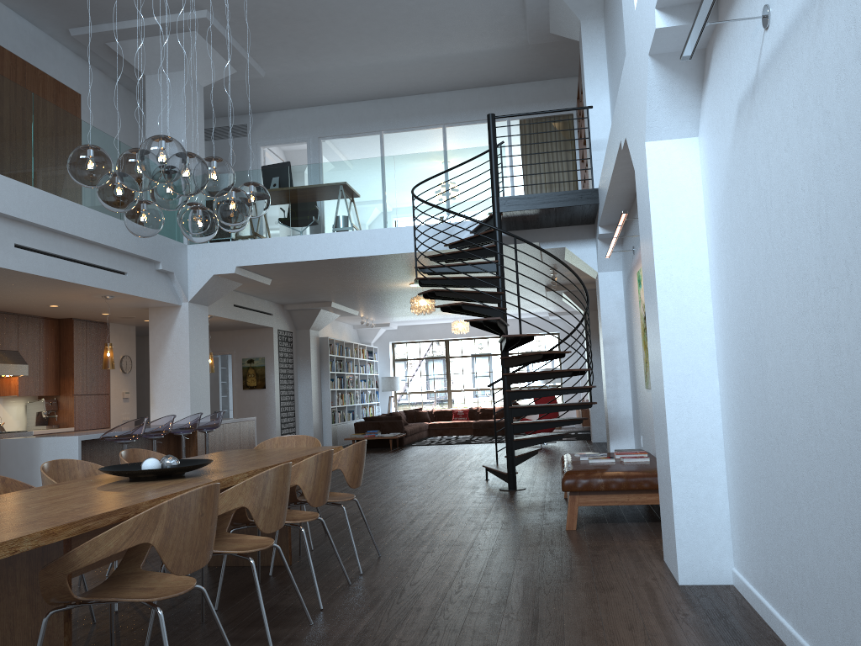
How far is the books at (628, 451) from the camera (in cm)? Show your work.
Opposite edges: (614, 451), (645, 450)
Physical span ≈ 29.9 cm
Span in pixels = √((645 - 614)² + (451 - 450)²) = 31 px
Focal length ≈ 750 px
Distance = focal length · physical span / span in pixels = 750 · 29.9 / 31 = 723.4 cm
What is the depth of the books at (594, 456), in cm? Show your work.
Opposite edges: (579, 457), (606, 454)
Physical span ≈ 24.7 cm
Span in pixels = √((606 - 579)² + (457 - 454)²) = 27 px
Distance = focal length · physical span / span in pixels = 750 · 24.7 / 27 = 686.1 cm
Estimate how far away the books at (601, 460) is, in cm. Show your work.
Opposite edges: (588, 460), (615, 461)
Physical span ≈ 23.9 cm
Span in pixels = √((615 - 588)² + (461 - 460)²) = 27 px
Distance = focal length · physical span / span in pixels = 750 · 23.9 / 27 = 663.9 cm
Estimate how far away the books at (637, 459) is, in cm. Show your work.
Opposite edges: (621, 460), (649, 459)
Physical span ≈ 24.8 cm
Span in pixels = √((649 - 621)² + (460 - 459)²) = 28 px
Distance = focal length · physical span / span in pixels = 750 · 24.8 / 28 = 664.3 cm
